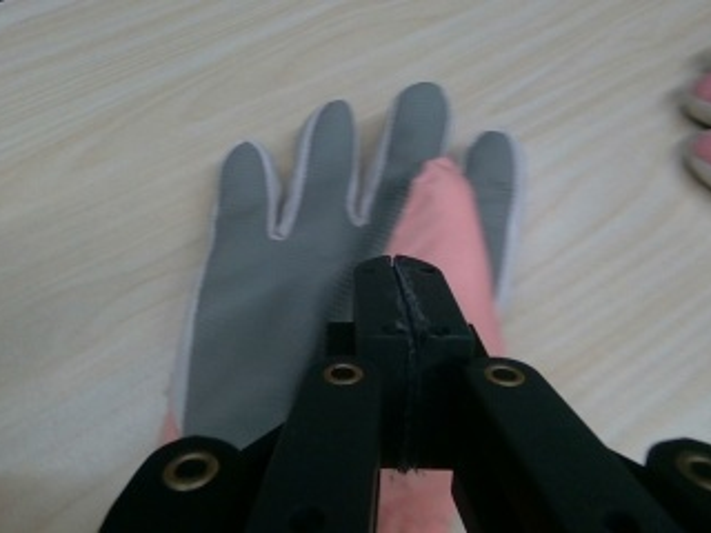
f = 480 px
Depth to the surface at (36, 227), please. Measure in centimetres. 19 centimetres
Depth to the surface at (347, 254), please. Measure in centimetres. 17 centimetres
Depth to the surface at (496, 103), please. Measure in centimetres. 22 centimetres
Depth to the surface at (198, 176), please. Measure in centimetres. 20 centimetres
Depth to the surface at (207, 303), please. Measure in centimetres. 16 centimetres
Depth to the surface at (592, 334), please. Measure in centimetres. 18 centimetres
